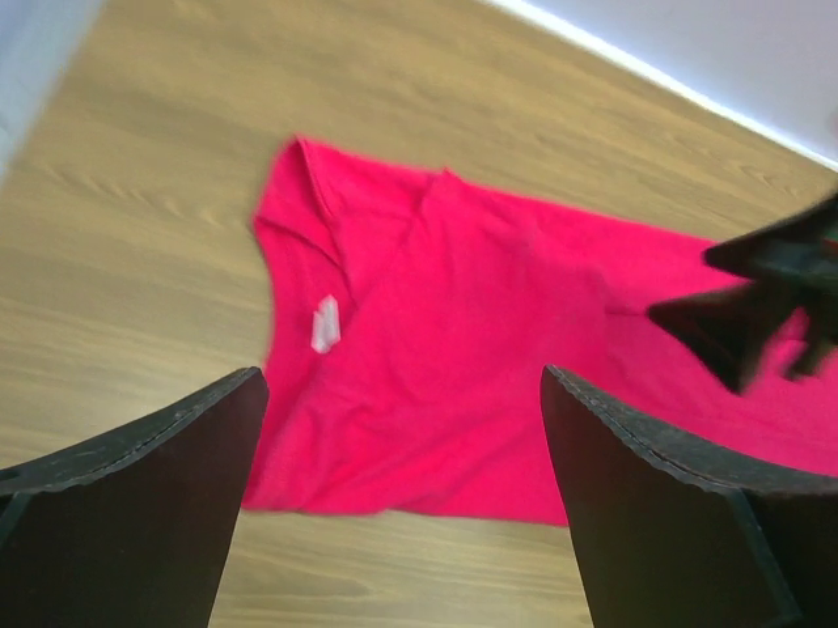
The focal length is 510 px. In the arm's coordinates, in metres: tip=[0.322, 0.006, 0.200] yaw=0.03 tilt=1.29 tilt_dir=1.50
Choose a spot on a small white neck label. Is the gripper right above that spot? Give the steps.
Small white neck label: pixel (327, 319)
Going straight down, the gripper lands at: (317, 450)
Error right in the picture ≈ 0.003 m
Error up in the picture ≈ 0.085 m
Picture right, in the arm's axes = (cos(yaw), sin(yaw)) = (cos(0.03), sin(0.03)) = (1.000, 0.030)
Picture up, in the arm's axes = (-sin(yaw), cos(yaw)) = (-0.030, 1.000)
Move = error right * picture right + error up * picture up = 0.003 * (1.000, 0.030) + 0.085 * (-0.030, 1.000) = (0.000, 0.085) m
New position = tip + move = (0.322, 0.006) + (0.000, 0.085) = (0.322, 0.091) m
Length of the move = sqrt(0.000^2 + 0.085^2) = 0.085 m
Lined up (within 0.02 m)? 0.085 >= 0.02, so no
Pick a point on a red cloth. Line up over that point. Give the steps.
Red cloth: pixel (466, 287)
Going straight down, the gripper lands at: (317, 450)
Error right in the picture ≈ 0.102 m
Error up in the picture ≈ 0.123 m
Picture right, in the arm's axes = (cos(yaw), sin(yaw)) = (cos(0.03), sin(0.03)) = (1.000, 0.030)
Picture up, in the arm's axes = (-sin(yaw), cos(yaw)) = (-0.030, 1.000)
Move = error right * picture right + error up * picture up = 0.102 * (1.000, 0.030) + 0.123 * (-0.030, 1.000) = (0.098, 0.126) m
New position = tip + move = (0.322, 0.006) + (0.098, 0.126) = (0.420, 0.132) m
Length of the move = sqrt(0.098^2 + 0.126^2) = 0.160 m
Lined up before moving (within 0.02 m)? 0.160 >= 0.02, so no
